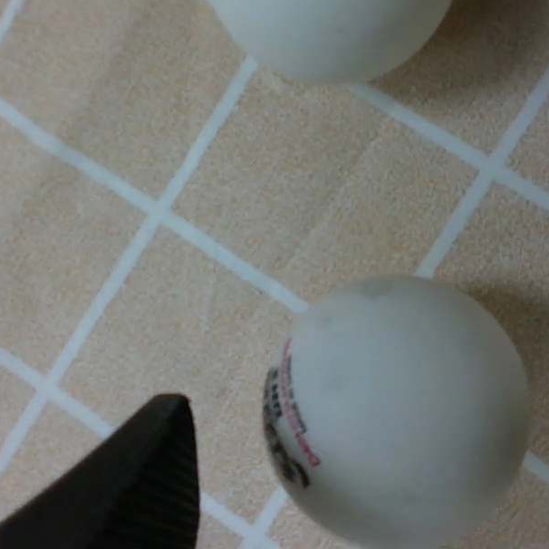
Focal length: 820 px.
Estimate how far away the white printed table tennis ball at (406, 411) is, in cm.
11.5
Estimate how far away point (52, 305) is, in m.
0.156
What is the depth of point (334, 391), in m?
0.108
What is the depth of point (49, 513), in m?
0.085
